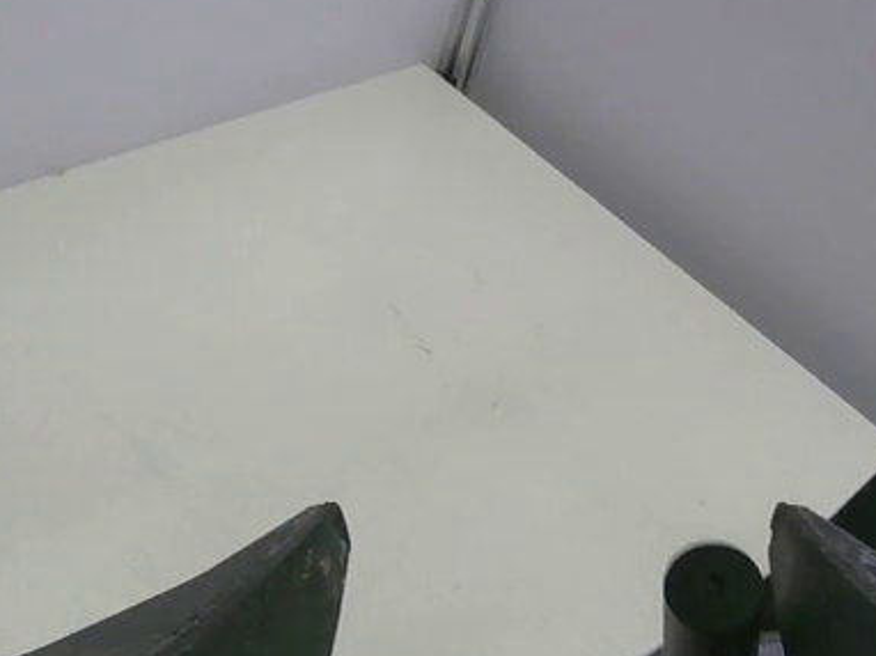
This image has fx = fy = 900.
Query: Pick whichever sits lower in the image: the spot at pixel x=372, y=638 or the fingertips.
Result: the spot at pixel x=372, y=638
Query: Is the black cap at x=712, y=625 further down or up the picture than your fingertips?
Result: down
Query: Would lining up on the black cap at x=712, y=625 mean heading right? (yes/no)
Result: yes
